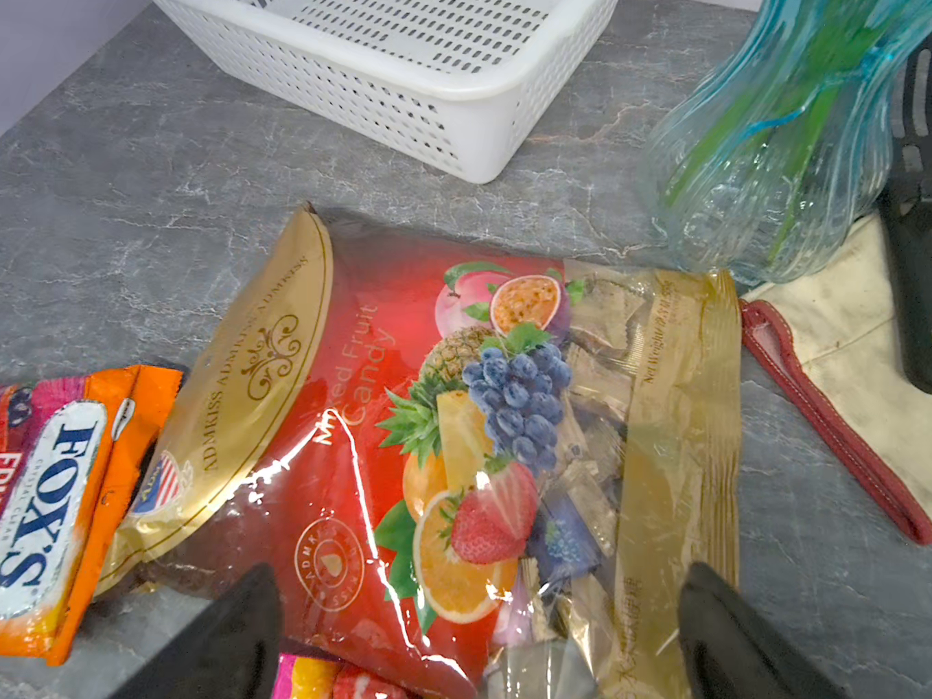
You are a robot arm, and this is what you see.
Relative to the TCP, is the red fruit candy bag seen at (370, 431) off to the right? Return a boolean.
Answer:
False
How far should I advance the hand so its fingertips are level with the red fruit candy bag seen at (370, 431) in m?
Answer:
0.091
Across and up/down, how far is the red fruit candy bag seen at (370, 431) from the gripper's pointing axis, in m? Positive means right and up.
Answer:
(-0.044, -0.032)
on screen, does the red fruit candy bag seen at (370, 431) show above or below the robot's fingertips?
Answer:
Above
